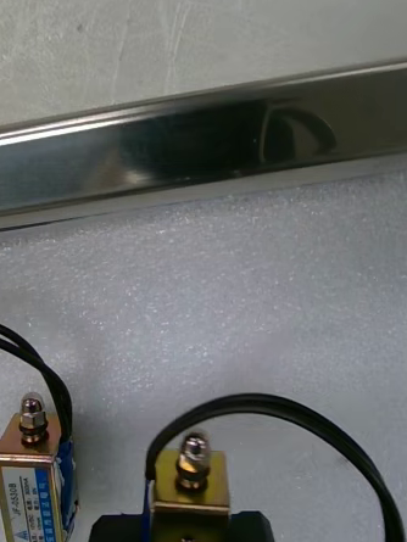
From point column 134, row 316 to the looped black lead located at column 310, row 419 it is 4.9 cm.
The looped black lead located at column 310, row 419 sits 11.4 cm from the camera.
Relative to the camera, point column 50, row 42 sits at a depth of 9.1 cm.
